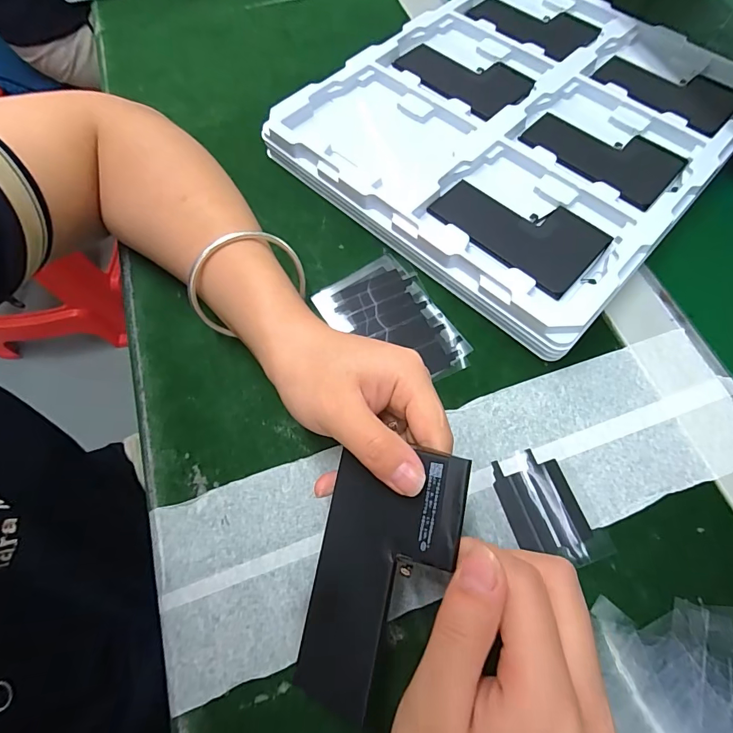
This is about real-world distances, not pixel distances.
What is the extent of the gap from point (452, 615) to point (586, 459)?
5.59 inches

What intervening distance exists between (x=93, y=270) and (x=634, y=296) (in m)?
1.058

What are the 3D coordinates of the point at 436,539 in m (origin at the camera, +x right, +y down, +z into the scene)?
(0.030, 0.070, 0.173)

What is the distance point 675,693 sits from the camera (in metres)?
0.191

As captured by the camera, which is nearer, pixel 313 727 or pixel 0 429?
pixel 313 727

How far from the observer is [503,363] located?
0.864 feet

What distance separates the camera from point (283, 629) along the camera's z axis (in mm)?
219

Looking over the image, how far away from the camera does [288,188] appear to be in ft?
1.106

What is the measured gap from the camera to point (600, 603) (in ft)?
0.680

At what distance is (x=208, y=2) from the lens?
456 mm

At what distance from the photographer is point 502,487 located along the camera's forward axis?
23.5 centimetres

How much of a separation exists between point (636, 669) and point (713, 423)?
0.458ft

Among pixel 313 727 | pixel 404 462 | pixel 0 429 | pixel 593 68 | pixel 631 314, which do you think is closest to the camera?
pixel 404 462

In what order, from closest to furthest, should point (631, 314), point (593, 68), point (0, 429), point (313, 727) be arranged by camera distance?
point (313, 727)
point (0, 429)
point (631, 314)
point (593, 68)

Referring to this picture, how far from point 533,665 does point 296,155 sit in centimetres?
33.1

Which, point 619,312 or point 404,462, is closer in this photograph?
point 404,462

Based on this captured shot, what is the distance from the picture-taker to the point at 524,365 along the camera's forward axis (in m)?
0.261

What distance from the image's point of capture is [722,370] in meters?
0.249

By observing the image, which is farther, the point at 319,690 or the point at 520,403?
the point at 520,403

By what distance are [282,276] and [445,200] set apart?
133 mm

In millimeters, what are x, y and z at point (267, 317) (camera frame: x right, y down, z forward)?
(-49, -26, 221)

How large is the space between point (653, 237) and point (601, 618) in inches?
8.83

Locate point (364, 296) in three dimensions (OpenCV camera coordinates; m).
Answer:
(0.001, -0.050, 0.291)
